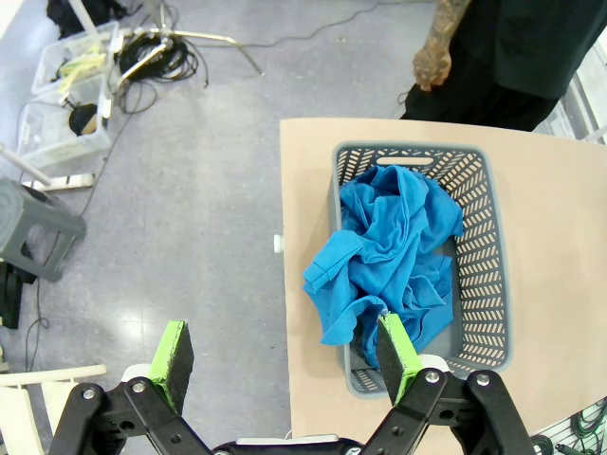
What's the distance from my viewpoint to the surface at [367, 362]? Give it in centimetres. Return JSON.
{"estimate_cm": 45.8}
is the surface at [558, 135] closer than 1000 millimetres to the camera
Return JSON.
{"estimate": false}
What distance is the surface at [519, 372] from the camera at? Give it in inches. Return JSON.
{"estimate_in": 18.8}
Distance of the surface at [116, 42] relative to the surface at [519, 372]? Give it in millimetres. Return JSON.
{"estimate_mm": 2072}
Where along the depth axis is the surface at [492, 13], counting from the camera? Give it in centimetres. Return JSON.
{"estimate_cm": 52.2}
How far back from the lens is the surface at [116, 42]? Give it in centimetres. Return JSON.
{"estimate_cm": 143.2}
